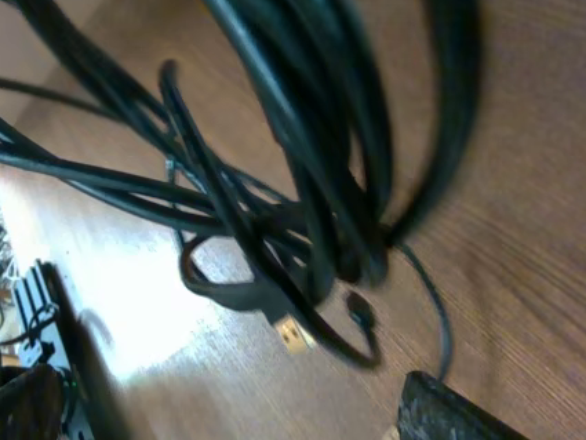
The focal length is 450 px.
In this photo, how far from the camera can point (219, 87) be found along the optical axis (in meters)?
0.499

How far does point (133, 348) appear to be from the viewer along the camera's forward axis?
431mm

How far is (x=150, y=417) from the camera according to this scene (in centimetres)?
39.2

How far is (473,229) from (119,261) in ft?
1.180

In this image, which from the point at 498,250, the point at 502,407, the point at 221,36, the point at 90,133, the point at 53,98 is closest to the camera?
the point at 502,407

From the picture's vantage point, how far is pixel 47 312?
47.8cm

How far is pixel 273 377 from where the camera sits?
0.350 meters

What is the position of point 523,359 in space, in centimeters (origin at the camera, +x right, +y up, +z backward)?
(13.4, -8.2, -28.1)

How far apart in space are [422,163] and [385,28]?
0.143 m

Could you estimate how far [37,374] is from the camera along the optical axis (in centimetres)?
7.8

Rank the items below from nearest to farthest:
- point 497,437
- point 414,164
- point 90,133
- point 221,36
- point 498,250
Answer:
1. point 497,437
2. point 498,250
3. point 414,164
4. point 221,36
5. point 90,133

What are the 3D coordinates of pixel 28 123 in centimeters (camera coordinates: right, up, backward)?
(-45.7, 16.8, -72.1)

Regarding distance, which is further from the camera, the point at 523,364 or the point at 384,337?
the point at 384,337

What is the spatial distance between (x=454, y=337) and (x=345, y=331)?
0.074 meters

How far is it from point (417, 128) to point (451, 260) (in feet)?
0.359

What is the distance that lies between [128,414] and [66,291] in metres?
0.190

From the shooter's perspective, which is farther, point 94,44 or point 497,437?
point 94,44

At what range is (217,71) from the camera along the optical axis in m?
0.512

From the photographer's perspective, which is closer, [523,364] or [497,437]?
[497,437]

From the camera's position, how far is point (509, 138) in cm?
33.0

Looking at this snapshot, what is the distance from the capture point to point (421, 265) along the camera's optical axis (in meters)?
0.327

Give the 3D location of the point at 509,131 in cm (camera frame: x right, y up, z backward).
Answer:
(14.8, 6.1, -33.2)

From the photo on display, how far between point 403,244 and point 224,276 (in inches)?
6.36
